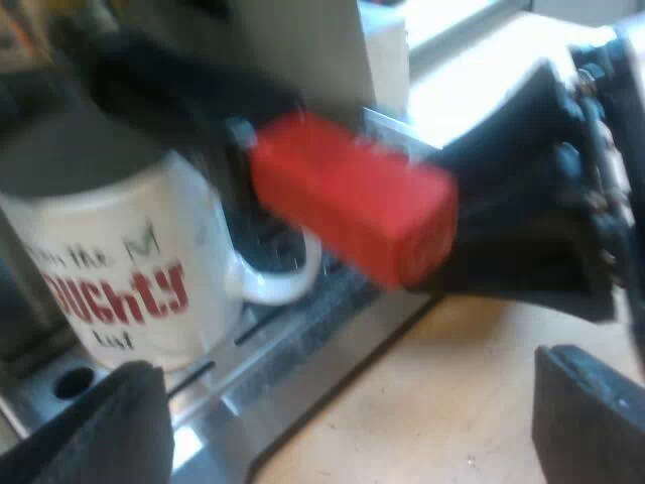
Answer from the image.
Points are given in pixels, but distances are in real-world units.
Euclidean point (518, 276)–point (325, 469): 14.6 centimetres
depth at point (308, 130): 14.5 centimetres
depth to point (263, 48): 33.1 centimetres
point (518, 276) z-depth: 19.6 centimetres
point (31, 108) distance from lens: 24.5 centimetres
